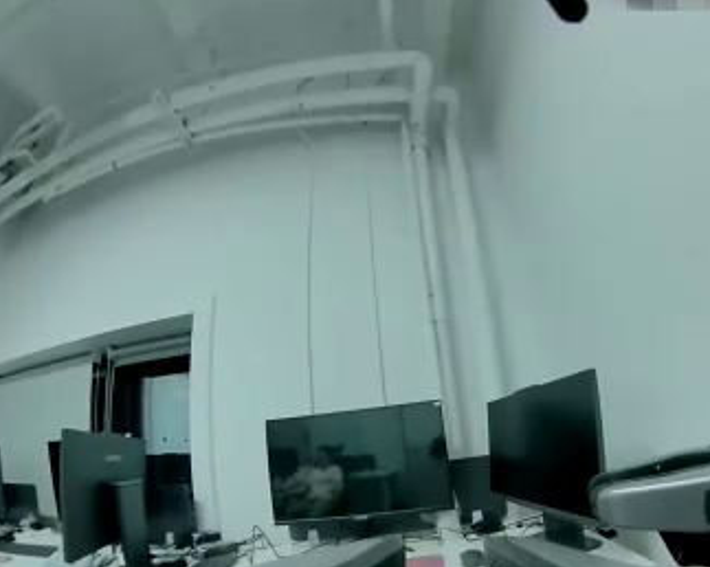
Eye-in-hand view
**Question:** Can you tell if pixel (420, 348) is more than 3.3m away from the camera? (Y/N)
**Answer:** N

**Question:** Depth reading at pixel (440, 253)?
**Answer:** about 1.50m

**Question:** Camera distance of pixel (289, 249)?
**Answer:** about 1.68m

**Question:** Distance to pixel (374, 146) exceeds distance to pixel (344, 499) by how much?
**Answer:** about 1.00m

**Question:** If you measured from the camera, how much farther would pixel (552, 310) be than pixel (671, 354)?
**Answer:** about 0.57m

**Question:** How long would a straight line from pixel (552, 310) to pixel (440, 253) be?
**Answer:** about 0.57m

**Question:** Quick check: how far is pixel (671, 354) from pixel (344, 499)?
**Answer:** about 1.03m

